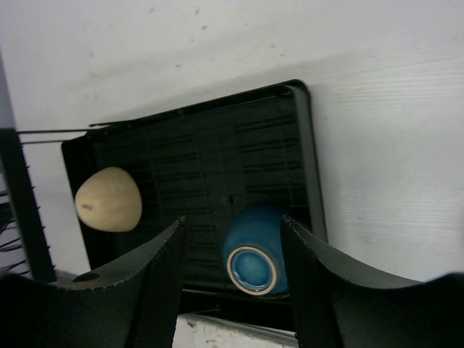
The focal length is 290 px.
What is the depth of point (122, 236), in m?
0.559
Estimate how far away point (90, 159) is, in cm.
52.9
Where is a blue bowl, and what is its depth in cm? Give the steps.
Position in the image: (251, 248)
Edges: (254, 205), (255, 295)
Size in pixels = √((255 − 254)² + (295 − 205)²) = 90 px
Actual size ≈ 10.7 cm
Depth = focal length × actual size / size in pixels = 290 × 10.7 / 90 = 34.5 cm
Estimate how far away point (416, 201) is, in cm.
34.7
